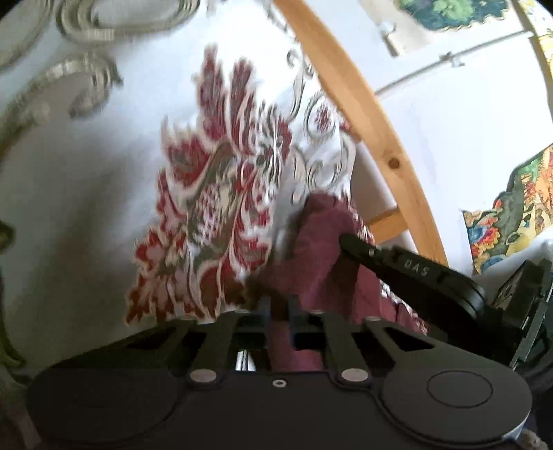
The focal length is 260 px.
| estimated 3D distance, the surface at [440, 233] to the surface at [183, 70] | 23 inches. |
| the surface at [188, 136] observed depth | 4 inches. |
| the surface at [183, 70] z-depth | 4 inches. |
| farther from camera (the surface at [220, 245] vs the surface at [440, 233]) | The surface at [440, 233]. |
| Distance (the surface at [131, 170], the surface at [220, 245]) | 4 inches. |
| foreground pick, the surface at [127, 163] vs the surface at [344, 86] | The surface at [127, 163]. |
